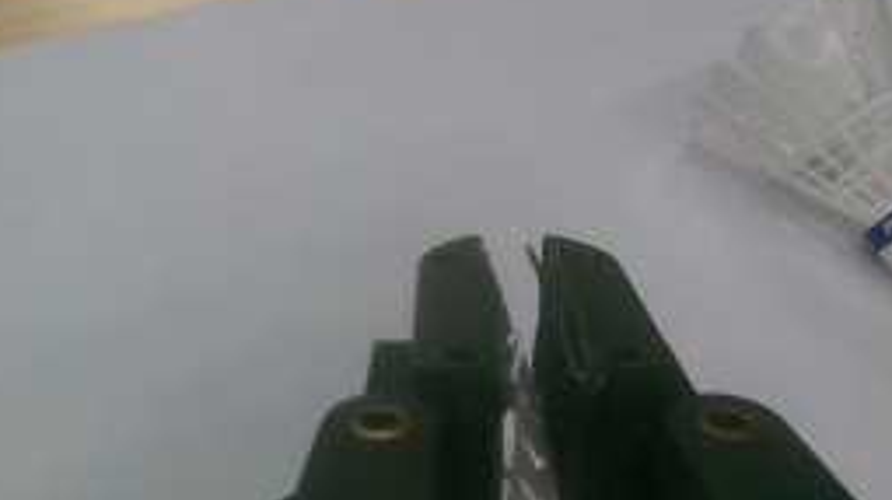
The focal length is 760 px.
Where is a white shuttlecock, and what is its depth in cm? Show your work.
Position in the image: (806, 106)
Opposite edges: (769, 25), (882, 261)
Span in the image = sqrt((882 - 769)^2 + (261 - 25)^2) = 262 px
Real span ≈ 6.9 cm
Depth = focal length * real span / span in the image = 760 * 6.9 / 262 = 20.0 cm
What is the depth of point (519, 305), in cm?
19.0
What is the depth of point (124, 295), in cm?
18.5
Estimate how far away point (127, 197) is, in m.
0.207
